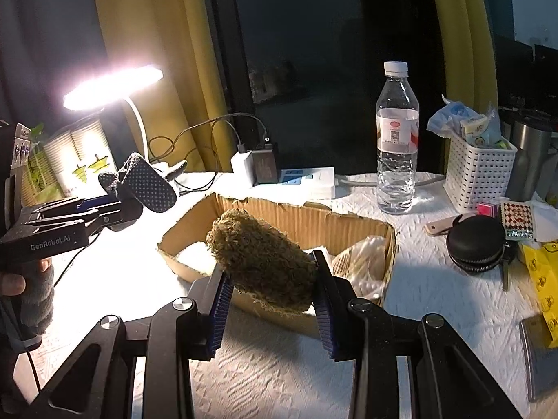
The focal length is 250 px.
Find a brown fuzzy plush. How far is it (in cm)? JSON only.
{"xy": [264, 263], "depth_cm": 9.6}
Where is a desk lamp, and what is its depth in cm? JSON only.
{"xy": [102, 90], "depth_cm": 27.5}
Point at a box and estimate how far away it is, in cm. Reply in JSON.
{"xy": [311, 225], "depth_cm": 30.2}
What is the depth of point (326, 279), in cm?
9.2
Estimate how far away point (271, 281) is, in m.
0.096
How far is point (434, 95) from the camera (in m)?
0.753
